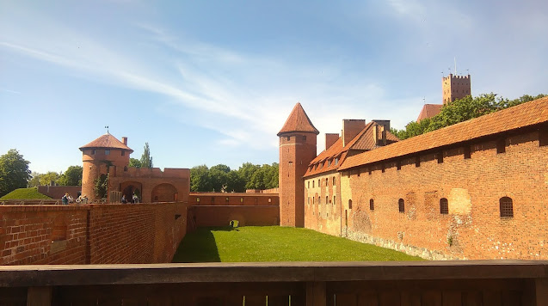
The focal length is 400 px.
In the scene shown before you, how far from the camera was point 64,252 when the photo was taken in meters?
4.21

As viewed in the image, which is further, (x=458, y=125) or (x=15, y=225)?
(x=458, y=125)

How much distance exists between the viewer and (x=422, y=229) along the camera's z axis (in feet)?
58.2

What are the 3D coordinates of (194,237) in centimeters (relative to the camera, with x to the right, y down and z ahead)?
(-580, 621, 2897)

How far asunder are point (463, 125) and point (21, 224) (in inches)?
605

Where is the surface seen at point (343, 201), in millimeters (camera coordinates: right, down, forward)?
(5070, 3536, 28750)

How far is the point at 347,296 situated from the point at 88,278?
1305mm

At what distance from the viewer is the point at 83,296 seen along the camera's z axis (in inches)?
75.6

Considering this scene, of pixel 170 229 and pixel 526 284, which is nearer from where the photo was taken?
pixel 526 284

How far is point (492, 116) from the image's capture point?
541 inches

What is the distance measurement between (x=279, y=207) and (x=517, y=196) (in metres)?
33.4

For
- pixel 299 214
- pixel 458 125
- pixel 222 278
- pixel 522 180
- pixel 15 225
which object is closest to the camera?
pixel 222 278

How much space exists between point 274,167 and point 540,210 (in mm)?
65895

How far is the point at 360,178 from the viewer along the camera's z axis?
2556cm

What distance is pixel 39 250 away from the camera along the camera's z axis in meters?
3.67

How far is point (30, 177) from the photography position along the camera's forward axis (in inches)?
2504

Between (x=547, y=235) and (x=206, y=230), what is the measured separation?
2933 cm

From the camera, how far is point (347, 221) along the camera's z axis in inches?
1101

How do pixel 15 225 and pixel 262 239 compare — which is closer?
pixel 15 225

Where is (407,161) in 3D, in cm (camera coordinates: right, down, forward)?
(649, 40, 1923)

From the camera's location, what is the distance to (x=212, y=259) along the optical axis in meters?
17.6

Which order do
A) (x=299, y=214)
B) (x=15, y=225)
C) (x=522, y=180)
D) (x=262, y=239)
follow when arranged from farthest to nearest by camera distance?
(x=299, y=214) → (x=262, y=239) → (x=522, y=180) → (x=15, y=225)

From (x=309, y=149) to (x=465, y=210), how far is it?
1120 inches
